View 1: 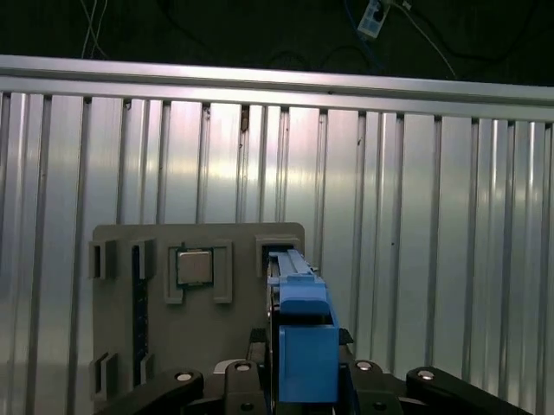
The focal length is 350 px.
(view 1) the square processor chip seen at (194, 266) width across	33 millimetres
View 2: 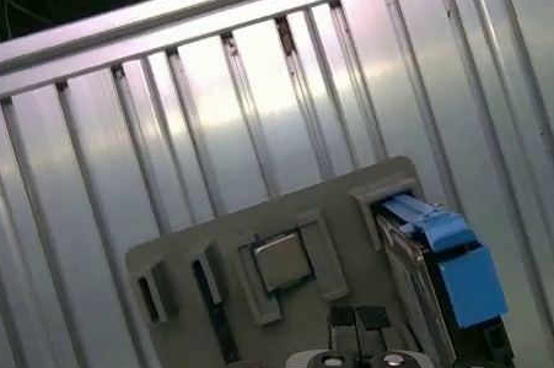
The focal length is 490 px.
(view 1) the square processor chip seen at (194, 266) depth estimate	328 millimetres
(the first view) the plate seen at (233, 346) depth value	335 millimetres
